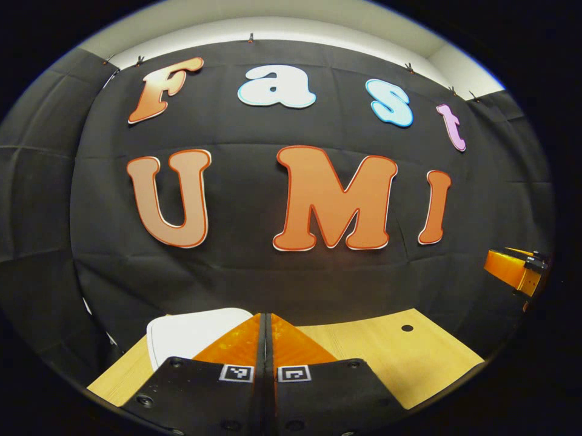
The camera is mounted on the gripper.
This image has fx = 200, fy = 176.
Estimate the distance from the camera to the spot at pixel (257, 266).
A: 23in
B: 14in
A: 23in
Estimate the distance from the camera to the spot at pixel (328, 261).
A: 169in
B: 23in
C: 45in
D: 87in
B: 23in
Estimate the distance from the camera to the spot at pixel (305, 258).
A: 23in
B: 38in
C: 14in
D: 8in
A: 23in
